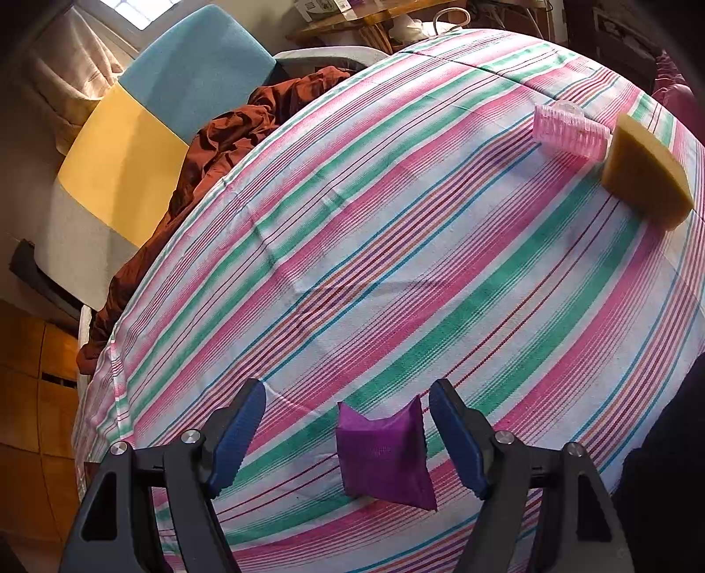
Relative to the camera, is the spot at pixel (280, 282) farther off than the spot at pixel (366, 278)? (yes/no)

Yes.

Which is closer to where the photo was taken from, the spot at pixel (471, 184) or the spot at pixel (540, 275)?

spot at pixel (540, 275)

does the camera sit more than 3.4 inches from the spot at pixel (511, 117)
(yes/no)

Yes.

